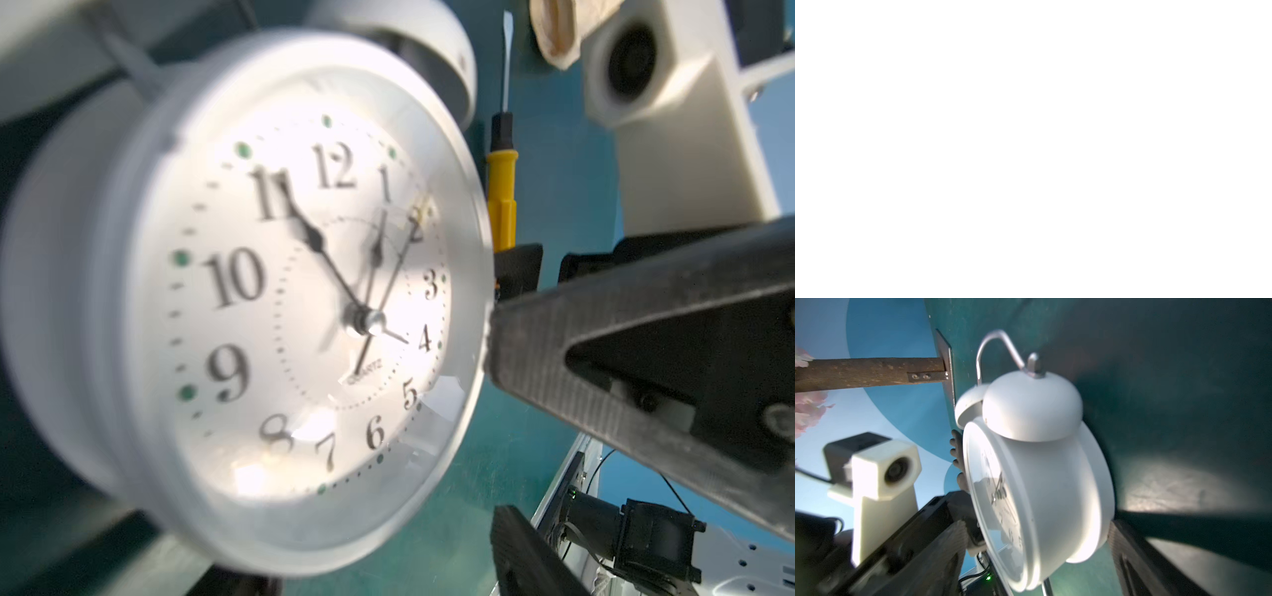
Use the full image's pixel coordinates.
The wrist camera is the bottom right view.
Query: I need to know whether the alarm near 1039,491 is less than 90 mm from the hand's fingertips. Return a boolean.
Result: true
